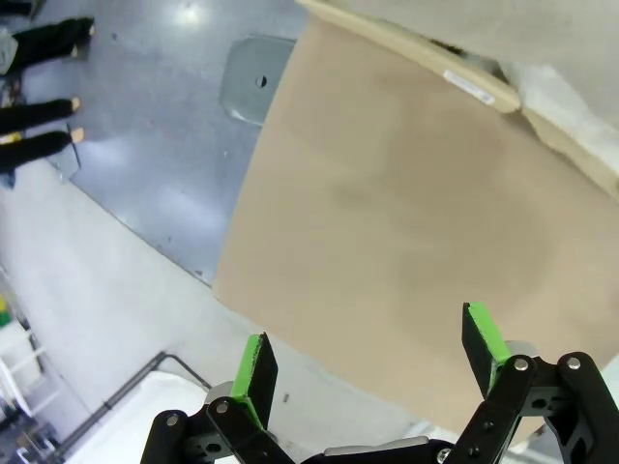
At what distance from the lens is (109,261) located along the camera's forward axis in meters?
2.070

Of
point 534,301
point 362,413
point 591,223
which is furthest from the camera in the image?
point 362,413

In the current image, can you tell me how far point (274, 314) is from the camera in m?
0.530

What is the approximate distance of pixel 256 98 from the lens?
953 millimetres

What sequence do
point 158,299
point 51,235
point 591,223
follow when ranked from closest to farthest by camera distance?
point 591,223
point 158,299
point 51,235

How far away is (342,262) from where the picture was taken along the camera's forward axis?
45.8 cm

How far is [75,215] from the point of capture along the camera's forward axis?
6.828 feet

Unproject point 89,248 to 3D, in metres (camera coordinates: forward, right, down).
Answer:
(2.124, -1.550, 0.077)

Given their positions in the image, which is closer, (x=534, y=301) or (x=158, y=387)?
(x=534, y=301)

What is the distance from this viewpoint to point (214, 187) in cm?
159.1

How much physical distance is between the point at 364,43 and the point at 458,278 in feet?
0.998

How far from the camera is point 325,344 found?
1.693 feet

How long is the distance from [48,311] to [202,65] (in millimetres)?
3067

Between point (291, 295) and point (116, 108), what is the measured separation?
1774mm

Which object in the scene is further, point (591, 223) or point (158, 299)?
point (158, 299)

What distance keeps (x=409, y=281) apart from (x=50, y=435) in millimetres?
5750

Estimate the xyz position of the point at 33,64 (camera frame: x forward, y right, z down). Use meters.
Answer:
(1.397, -1.624, -1.017)

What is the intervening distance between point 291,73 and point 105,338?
112.18 inches

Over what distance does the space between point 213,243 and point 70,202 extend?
51.16 inches

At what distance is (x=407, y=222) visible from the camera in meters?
0.409

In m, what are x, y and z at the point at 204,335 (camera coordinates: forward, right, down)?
(1.955, -0.626, 0.578)

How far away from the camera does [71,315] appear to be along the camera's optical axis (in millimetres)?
2619
